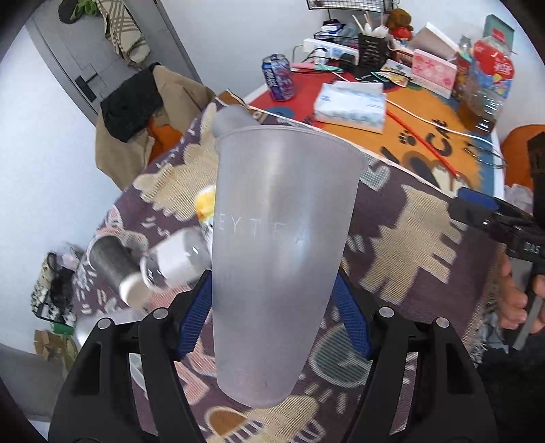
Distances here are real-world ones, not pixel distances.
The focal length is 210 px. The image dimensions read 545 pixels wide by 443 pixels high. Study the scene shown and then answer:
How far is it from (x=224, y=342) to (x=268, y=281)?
51 mm

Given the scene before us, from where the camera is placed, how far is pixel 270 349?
97 mm

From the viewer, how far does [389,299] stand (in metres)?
0.221

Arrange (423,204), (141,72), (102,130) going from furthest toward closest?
(102,130)
(141,72)
(423,204)

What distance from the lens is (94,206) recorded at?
3.993 ft

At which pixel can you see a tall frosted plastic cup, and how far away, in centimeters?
[279,245], 9.0 centimeters

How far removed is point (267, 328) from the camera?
9.5 cm

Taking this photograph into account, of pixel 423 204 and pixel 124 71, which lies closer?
pixel 423 204

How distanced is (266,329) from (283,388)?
2.34 inches

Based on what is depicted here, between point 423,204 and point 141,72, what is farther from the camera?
point 141,72

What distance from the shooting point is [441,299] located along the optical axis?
19.8 centimetres

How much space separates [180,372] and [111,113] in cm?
90.7

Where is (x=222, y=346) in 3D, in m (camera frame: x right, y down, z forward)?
(-0.030, 0.075, 0.105)

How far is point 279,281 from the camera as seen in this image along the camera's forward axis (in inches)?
3.61

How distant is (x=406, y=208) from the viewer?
0.870 ft

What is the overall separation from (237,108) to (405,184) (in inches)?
12.47

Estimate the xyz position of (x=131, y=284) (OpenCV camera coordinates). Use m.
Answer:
(-0.213, 0.098, 0.252)

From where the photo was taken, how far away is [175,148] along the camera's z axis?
409 millimetres
